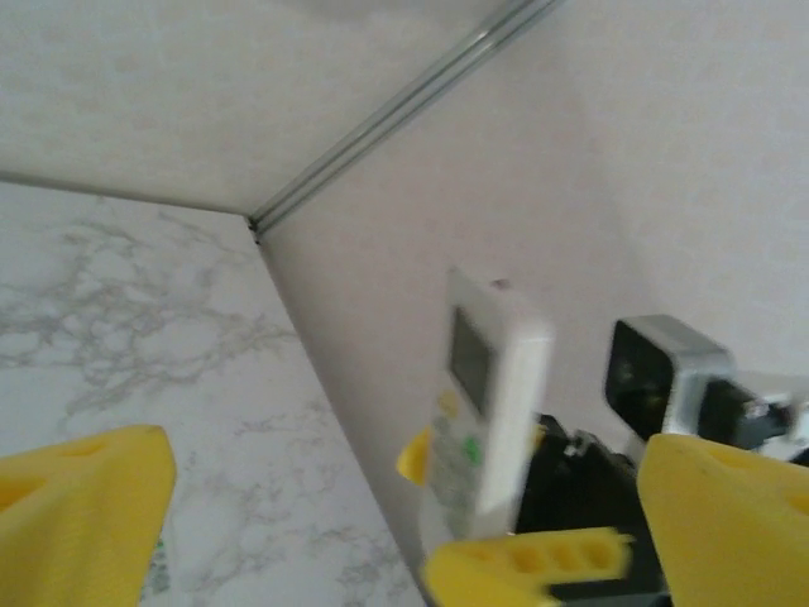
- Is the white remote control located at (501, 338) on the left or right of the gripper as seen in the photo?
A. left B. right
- B. right
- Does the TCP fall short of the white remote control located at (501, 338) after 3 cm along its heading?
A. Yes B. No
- A. Yes
